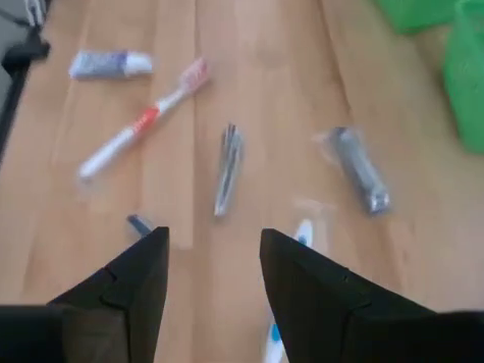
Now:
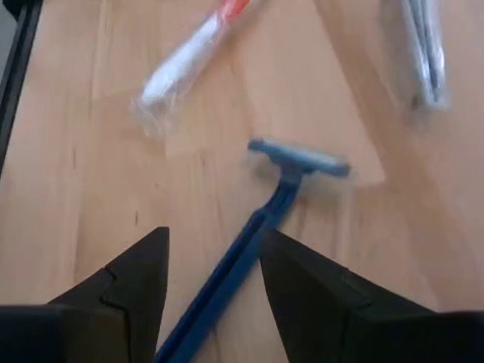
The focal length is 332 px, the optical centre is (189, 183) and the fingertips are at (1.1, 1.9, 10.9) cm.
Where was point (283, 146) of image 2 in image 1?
[143, 223]
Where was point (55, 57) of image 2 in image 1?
[32, 123]
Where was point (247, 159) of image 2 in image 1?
[126, 226]
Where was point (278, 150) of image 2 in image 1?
[142, 225]
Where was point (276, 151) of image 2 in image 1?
[141, 225]
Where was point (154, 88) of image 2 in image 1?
[86, 169]
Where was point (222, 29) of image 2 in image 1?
[134, 137]
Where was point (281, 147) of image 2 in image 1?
[144, 223]
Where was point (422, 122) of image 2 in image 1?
[220, 220]
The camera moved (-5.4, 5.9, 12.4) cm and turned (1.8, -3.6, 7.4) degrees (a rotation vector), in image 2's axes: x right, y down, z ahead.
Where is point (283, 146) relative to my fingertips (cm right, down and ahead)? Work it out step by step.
In image 1: (143, 223)
Lens distortion: small
With the camera's turn undone = (143, 223) rotated by (-1.8, 3.6, -7.4) degrees = (170, 238)
Parallax in x = 170 - 283 = -113 px
Pixels from centre = 170 - 189 = -19 px
Depth = (focal length · move right - pixels from centre · move ahead) / parallax = (332 · (-5.4) - (-19) · 12.4) / (-113) = (-1792.8 - (-235.6)) / (-113) = -1557.2 / (-113) = 13.8 cm
Right of the camera = (x - centre x) · depth / focal length = (283 - 189) · 13.8 / 332 = 3.9 cm
Down from the camera = (y - centre y) · depth / focal length = (146 - 183) · 13.8 / 332 = -1.5 cm
From the fingertips = (right, down, depth) - fingertips = (3.9, -1.5, 13.8) - (1.1, 1.9, 10.9) = (2.8, -3.4, 2.9) cm
Would the fingertips close on that exact spot? no
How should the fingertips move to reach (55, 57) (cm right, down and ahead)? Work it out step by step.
In image 1: (32, 123)
Lens distortion: small
With the camera's turn undone = (32, 123) rotated by (-1.8, 3.6, -7.4) degrees = (52, 154)
Parallax in y = 154 - 57 = 97 px
Pixels from centre = 154 - 183 = -29 px
Depth = (focal length · move down - pixels from centre · move ahead) / parallax = (332 · 5.9 - (-29) · 12.4) / 97 = (1958.8 - (-359.6)) / 97 = 2318.4 / 97 = 23.9 cm
Right of the camera ≈ -9.8 cm
Down from the camera ≈ -9.1 cm
From the fingertips = (right, down, depth) - fingertips = (-9.8, -9.1, 23.9) - (1.1, 1.9, 10.9) = (-10.9, -11.0, 13.0) cm
Would the fingertips close on that exact spot? no
